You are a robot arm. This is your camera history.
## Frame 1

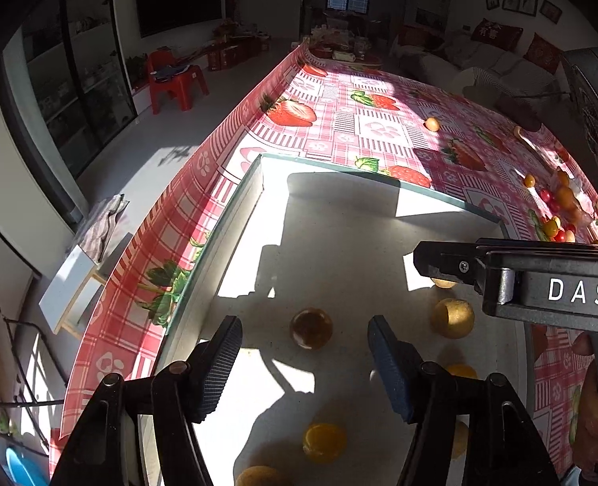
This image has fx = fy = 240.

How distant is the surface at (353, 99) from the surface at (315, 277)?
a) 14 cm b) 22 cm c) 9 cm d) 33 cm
d)
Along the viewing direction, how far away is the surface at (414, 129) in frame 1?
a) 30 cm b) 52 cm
a)
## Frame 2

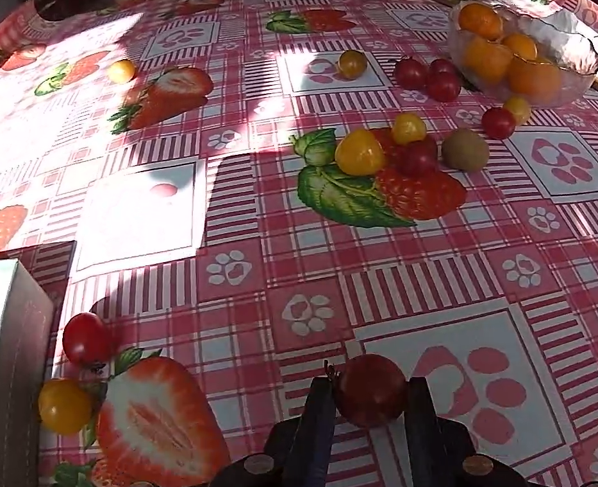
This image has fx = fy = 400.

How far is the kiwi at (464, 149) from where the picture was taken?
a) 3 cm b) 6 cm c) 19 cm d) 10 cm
c)
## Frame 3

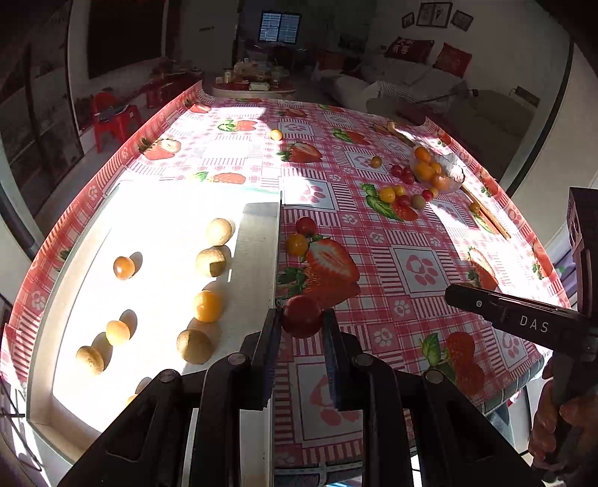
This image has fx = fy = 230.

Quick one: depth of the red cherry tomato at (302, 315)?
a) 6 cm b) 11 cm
b)
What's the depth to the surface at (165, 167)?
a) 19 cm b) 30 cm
b)
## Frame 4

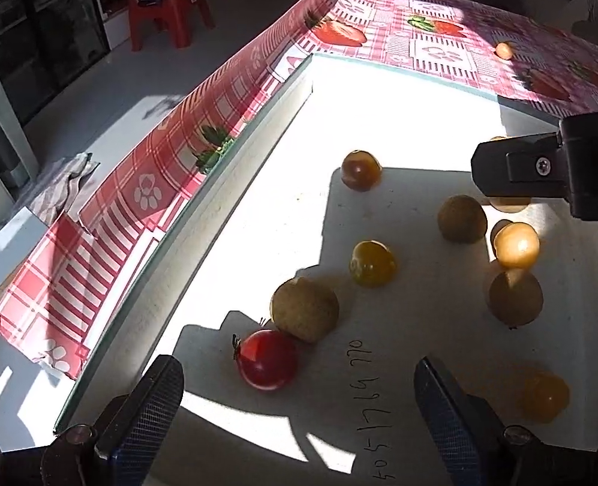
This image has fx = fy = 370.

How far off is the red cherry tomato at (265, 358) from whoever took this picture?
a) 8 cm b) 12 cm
b)
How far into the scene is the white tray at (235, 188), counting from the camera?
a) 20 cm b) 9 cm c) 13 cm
a)
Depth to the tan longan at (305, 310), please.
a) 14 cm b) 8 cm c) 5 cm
a)
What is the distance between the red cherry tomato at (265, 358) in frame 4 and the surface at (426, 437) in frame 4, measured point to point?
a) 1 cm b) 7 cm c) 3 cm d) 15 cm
b)
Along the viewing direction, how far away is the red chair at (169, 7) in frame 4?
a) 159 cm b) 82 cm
a)
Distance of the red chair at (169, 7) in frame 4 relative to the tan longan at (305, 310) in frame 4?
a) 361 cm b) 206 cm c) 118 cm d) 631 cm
b)
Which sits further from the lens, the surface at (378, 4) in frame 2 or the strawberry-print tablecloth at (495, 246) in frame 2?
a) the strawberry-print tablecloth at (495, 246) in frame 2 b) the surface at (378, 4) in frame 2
b)
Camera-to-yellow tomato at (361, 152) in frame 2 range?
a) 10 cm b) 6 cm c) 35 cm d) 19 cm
d)
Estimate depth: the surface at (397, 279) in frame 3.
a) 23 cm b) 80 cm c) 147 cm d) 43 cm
a)
